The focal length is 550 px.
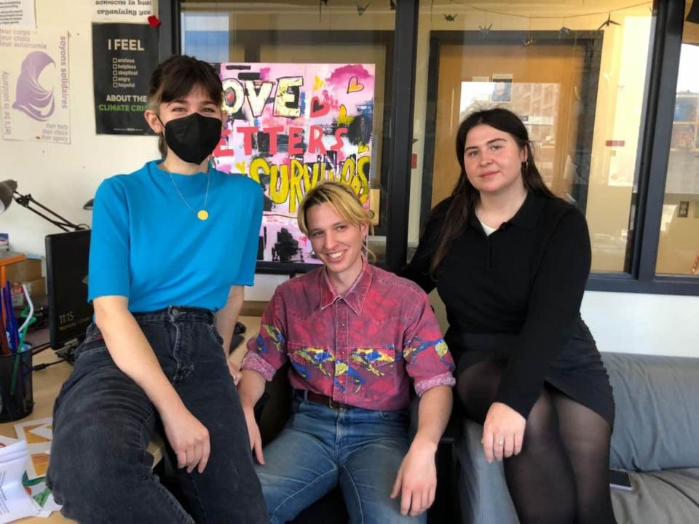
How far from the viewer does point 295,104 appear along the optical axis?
223cm

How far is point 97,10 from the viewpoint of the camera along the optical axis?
85.3 inches

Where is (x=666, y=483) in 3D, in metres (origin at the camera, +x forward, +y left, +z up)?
(1.73, -0.99, -0.69)

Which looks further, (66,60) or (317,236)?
(66,60)

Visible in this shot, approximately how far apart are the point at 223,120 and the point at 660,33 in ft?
5.71

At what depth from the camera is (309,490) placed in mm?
1408

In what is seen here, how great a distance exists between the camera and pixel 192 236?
4.19 feet

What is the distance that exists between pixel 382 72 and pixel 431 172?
56cm

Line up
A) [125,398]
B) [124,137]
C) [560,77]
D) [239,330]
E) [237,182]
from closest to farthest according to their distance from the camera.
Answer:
1. [125,398]
2. [237,182]
3. [239,330]
4. [124,137]
5. [560,77]

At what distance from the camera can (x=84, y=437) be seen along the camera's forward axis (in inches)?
37.2

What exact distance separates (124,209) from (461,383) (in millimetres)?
974

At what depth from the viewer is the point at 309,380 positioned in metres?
1.58

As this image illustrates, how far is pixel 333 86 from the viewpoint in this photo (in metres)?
2.22

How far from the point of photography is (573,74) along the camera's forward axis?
266 cm

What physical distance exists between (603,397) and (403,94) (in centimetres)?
131

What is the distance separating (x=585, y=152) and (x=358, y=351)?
5.79ft

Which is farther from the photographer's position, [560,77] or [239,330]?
[560,77]

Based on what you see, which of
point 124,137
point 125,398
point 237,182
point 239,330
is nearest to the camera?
point 125,398

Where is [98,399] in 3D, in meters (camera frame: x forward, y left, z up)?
(1.02, 0.47, -0.26)

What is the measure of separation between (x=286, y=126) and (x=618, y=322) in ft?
5.13

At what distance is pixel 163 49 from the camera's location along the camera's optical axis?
217 cm

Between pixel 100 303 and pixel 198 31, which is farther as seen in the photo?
pixel 198 31

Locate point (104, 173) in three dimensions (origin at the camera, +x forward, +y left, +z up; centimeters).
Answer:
(228, 101, 37)
